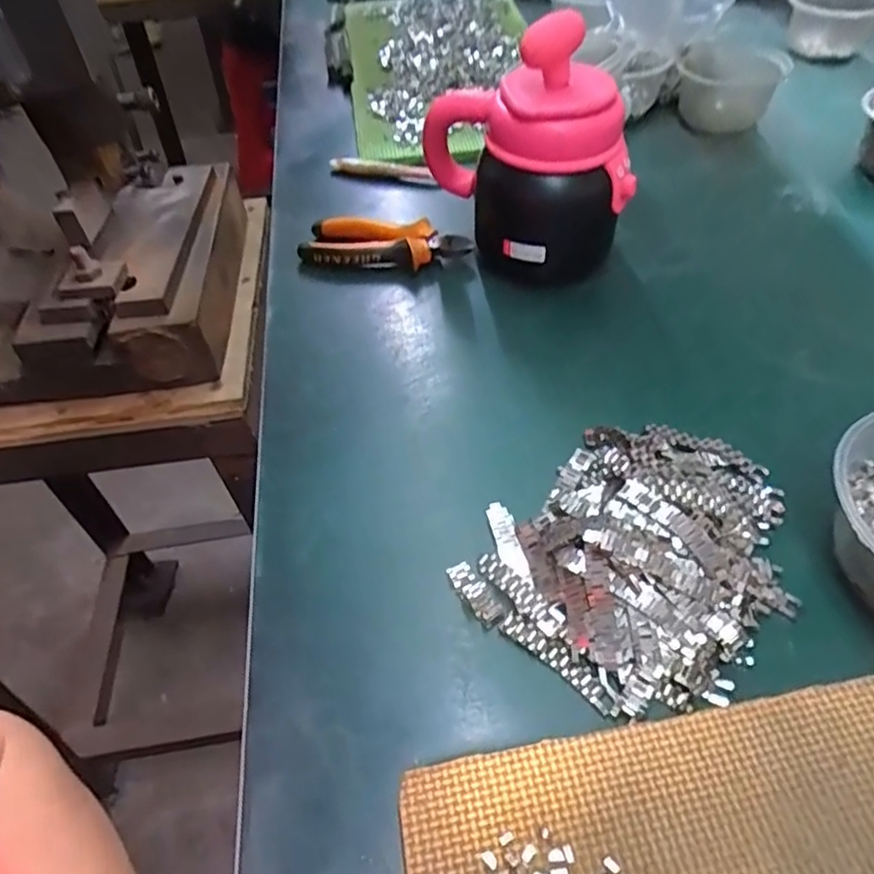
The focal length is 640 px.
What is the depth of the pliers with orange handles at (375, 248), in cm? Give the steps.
Endpoints: (297, 245), (474, 247)
Actual span: about 15.7 cm
Span in the image = sqrt((474 - 297)^2 + (247 - 245)^2) = 177 px
Depth = focal length * actual span / span in the image = 640 * 15.7 / 177 = 56.8 cm
